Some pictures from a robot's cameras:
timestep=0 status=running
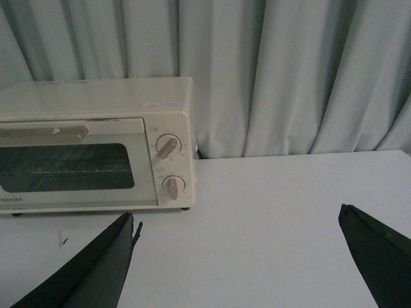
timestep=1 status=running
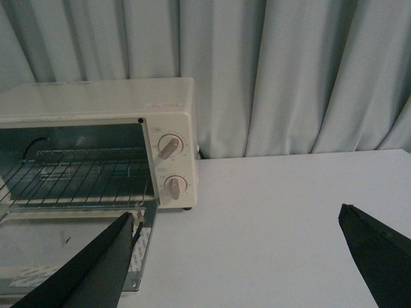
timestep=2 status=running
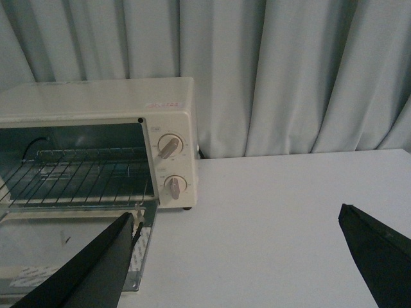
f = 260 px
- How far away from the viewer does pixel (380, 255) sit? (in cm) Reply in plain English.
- Relative to the camera, pixel (380, 255) sits at a depth of 7.9 cm.
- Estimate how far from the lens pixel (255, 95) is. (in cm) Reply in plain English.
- In this image, the depth of pixel (255, 95) is roughly 52.4 cm.
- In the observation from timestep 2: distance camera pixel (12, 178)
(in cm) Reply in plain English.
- Pixel (12, 178) is at a depth of 46.6 cm.
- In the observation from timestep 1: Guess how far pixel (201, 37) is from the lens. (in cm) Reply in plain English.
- The camera sees pixel (201, 37) at a depth of 46.9 cm.
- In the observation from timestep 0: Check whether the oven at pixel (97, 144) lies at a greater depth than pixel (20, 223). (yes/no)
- no
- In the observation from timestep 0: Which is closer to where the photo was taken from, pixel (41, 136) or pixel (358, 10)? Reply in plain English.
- Between pixel (41, 136) and pixel (358, 10), the lens is nearest to pixel (41, 136).
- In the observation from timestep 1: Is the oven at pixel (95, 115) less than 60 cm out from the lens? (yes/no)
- yes
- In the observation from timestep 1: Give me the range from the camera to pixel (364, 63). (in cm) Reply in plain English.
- Pixel (364, 63) has a depth from the camera of 49.1 cm.
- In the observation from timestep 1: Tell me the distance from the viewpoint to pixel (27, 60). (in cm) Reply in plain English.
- From where the picture was taken, pixel (27, 60) is about 51.1 cm away.
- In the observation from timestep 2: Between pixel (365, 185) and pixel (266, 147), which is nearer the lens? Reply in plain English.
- Of pixel (266, 147) and pixel (365, 185), nearest the camera position is pixel (365, 185).
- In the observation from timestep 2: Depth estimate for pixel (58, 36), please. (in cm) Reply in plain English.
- The photo places pixel (58, 36) at a depth of 47.7 cm.
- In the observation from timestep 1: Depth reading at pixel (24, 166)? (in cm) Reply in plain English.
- The distance from the camera to pixel (24, 166) is 49.3 cm.
